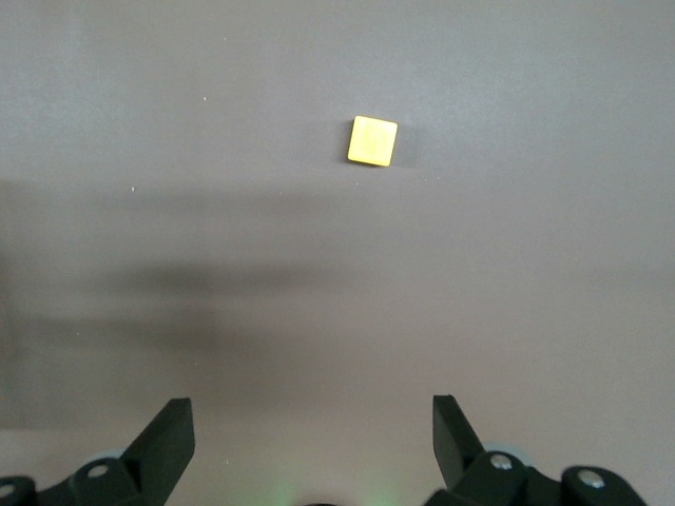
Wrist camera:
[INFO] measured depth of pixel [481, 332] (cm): 58.0
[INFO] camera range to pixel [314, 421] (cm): 62.6
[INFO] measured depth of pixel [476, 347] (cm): 58.6
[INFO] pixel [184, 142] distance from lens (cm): 52.2
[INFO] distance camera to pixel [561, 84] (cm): 49.3
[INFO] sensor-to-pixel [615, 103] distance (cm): 49.7
